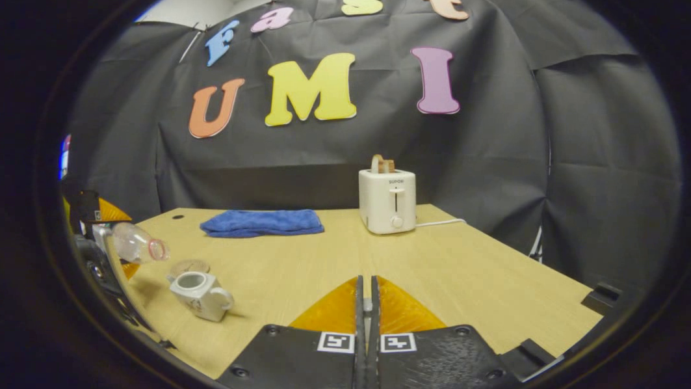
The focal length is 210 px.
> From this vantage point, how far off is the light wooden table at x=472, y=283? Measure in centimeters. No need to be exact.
The depth is 24cm.
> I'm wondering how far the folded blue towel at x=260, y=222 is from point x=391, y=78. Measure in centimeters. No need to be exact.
Close to 64cm.
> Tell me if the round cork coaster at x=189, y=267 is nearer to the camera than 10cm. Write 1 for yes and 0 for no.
0
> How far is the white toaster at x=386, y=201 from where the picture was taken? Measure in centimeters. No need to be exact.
Roughly 47cm.
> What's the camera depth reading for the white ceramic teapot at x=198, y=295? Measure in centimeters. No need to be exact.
Somewhere near 15cm.
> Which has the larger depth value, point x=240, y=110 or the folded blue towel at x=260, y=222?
My answer is point x=240, y=110.
